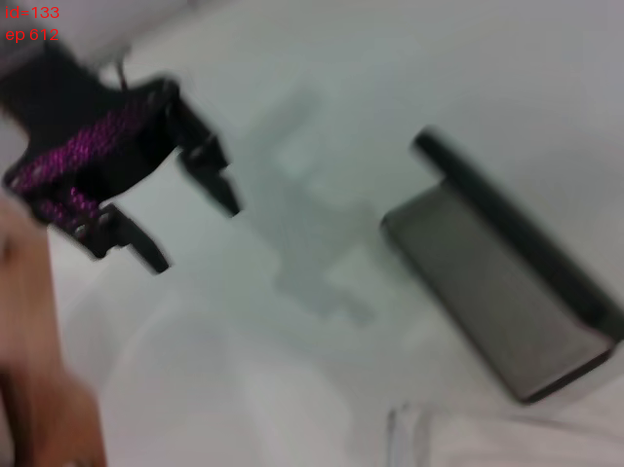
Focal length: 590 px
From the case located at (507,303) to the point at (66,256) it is 372 millimeters.
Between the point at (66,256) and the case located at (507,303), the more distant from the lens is the point at (66,256).
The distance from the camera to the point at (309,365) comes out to 400 millimeters.
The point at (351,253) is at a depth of 439 millimeters.
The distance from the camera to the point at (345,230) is 452 millimeters.
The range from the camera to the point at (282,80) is 572 millimeters.
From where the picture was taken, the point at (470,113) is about 478 millimeters away.
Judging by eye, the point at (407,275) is 418 millimeters from the camera.
